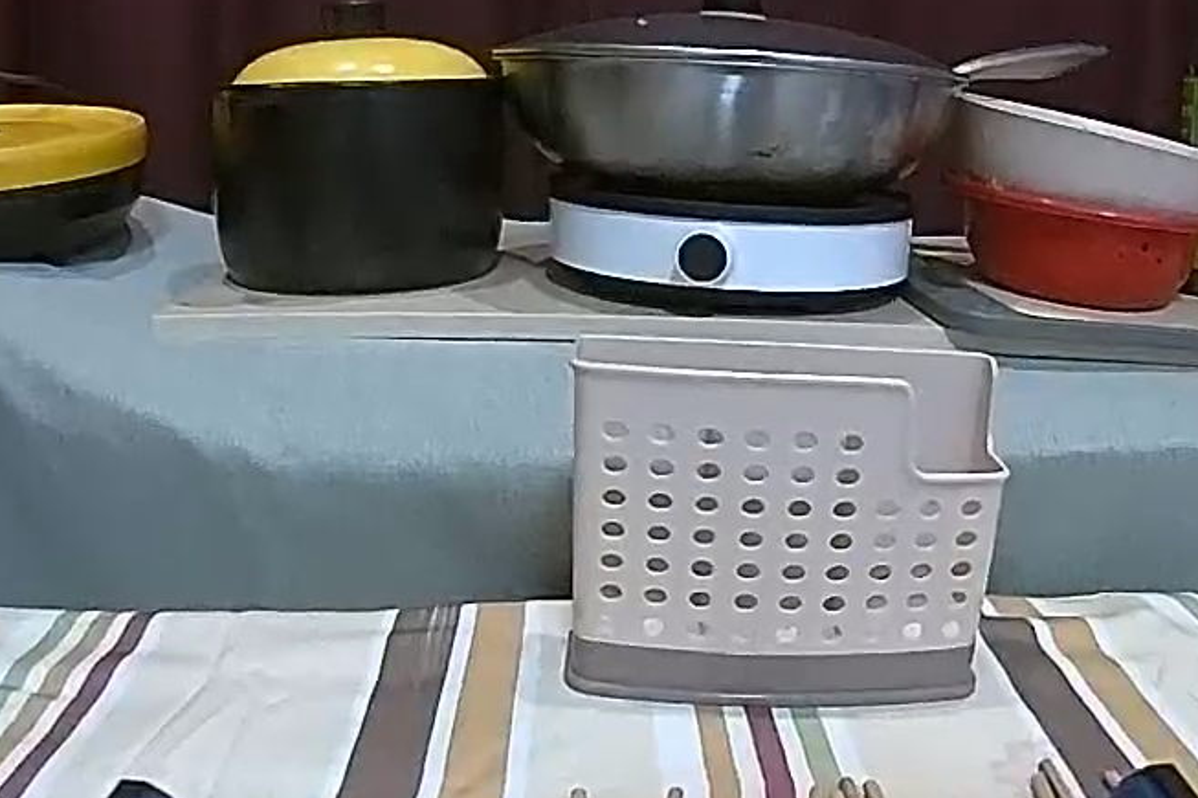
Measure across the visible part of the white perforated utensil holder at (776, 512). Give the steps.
Actual span ~ 18.1 cm
Edges: (574, 518), (995, 526)
Apparent span = sqrt((995 - 574)**2 + (526 - 518)**2) = 421 px
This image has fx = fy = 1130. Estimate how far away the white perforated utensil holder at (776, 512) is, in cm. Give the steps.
Distance = focal length * actual span / apparent span = 1130 * 18.1 / 421 = 48.6 cm
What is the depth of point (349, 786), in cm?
40.9
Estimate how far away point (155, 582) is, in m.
0.631
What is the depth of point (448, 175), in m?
0.738
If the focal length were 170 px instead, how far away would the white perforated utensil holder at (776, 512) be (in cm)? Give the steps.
Distance = focal length * actual span / apparent span = 170 * 18.1 / 421 = 7.3 cm
